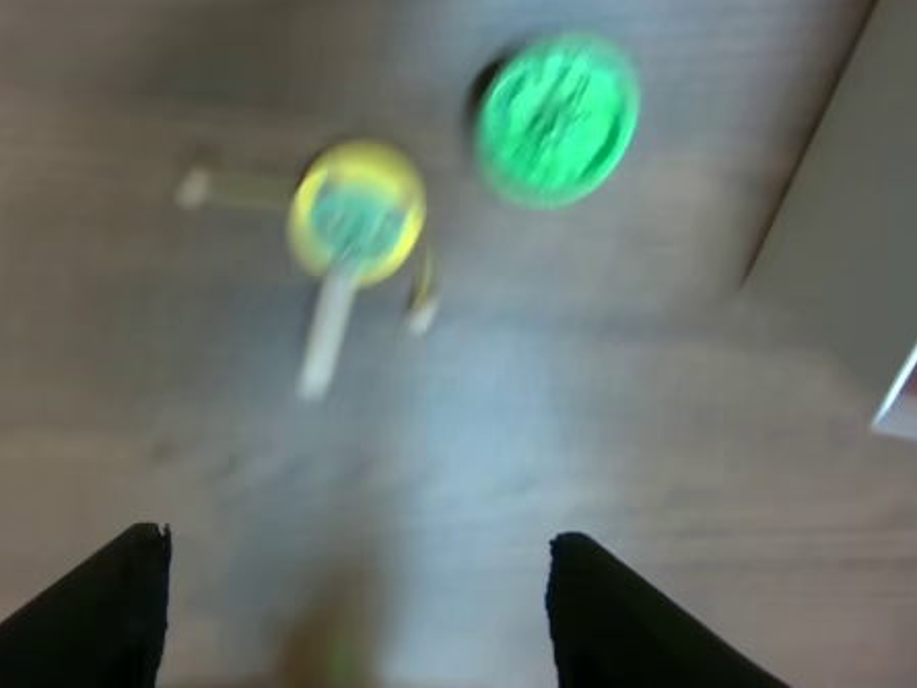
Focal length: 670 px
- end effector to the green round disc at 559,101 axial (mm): 161
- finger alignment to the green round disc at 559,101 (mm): 65 to the right / 39 up
